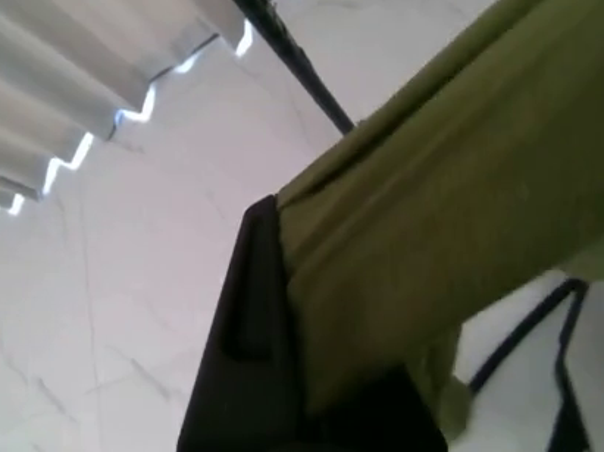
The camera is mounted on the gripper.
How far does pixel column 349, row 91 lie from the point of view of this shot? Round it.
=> The estimated depth of pixel column 349, row 91 from the camera is 1.2 metres.
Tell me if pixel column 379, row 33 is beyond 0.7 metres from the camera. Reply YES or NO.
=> YES
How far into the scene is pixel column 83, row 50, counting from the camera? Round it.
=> Relative to the camera, pixel column 83, row 50 sits at a depth of 1.3 metres.
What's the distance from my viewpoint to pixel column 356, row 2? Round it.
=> From the viewpoint of this photo, pixel column 356, row 2 is 1.3 metres away.
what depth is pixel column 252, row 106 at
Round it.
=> Relative to the camera, pixel column 252, row 106 sits at a depth of 1.4 metres.
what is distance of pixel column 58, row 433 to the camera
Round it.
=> Pixel column 58, row 433 appears at a camera distance of 1.3 metres.
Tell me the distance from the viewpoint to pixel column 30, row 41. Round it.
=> The distance between the camera and pixel column 30, row 41 comes out to 1.2 metres.
